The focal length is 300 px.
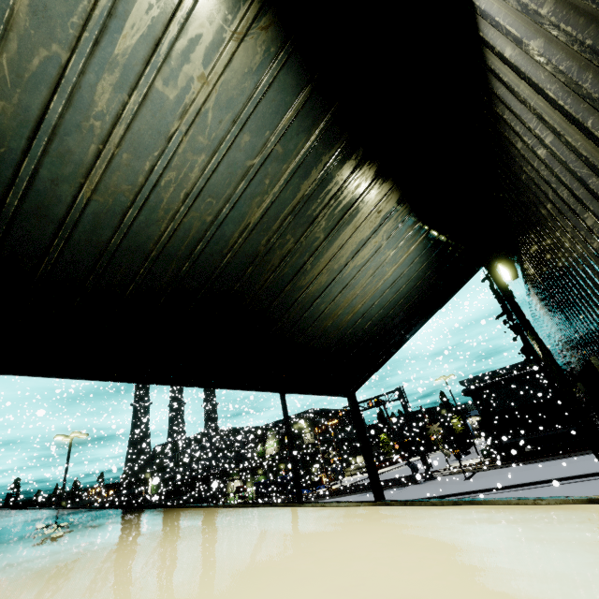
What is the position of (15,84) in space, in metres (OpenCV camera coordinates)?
(-2.39, -1.81, 2.52)

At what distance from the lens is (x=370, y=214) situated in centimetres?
555

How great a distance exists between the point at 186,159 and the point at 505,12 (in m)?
3.17

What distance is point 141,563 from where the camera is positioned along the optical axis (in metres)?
1.41

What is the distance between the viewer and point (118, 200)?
3426 mm

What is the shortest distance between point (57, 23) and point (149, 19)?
0.72 metres

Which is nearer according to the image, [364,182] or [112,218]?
[112,218]

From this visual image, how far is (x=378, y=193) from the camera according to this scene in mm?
5309

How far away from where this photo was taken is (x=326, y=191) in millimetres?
4738

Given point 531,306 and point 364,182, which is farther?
point 531,306

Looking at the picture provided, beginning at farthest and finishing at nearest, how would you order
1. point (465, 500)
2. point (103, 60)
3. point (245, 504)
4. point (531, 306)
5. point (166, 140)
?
point (531, 306) → point (166, 140) → point (103, 60) → point (245, 504) → point (465, 500)

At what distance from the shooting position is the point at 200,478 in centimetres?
6309

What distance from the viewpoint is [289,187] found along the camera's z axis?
438cm

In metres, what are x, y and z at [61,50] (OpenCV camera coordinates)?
(-2.01, -2.10, 2.53)

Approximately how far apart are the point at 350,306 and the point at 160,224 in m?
4.64

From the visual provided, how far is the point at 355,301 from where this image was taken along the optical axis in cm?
714

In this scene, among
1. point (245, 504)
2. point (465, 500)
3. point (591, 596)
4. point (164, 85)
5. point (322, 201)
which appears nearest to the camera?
point (591, 596)

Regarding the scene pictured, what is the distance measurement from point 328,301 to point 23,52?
17.9 ft

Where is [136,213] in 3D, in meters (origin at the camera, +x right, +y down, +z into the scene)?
(-1.97, -1.03, 3.60)

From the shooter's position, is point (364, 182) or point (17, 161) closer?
point (17, 161)

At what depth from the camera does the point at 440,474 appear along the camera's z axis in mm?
31609

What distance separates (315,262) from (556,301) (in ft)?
11.5

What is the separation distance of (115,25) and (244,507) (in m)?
4.26
